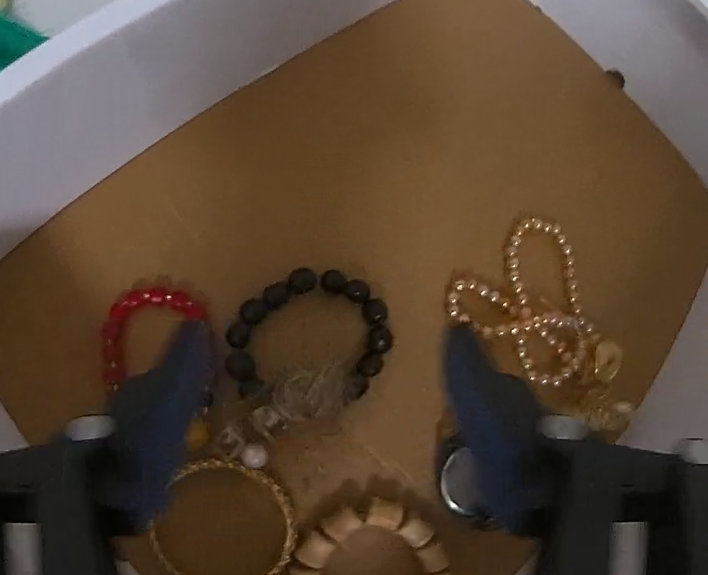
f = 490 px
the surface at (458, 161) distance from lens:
26.8 cm.
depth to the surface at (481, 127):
27.8 cm.
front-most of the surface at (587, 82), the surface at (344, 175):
The surface at (344, 175).
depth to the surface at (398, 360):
23.3 cm.
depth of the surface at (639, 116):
31.7 cm.
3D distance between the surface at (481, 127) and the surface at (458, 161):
3.2 cm.
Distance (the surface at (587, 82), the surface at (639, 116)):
5.3 cm.
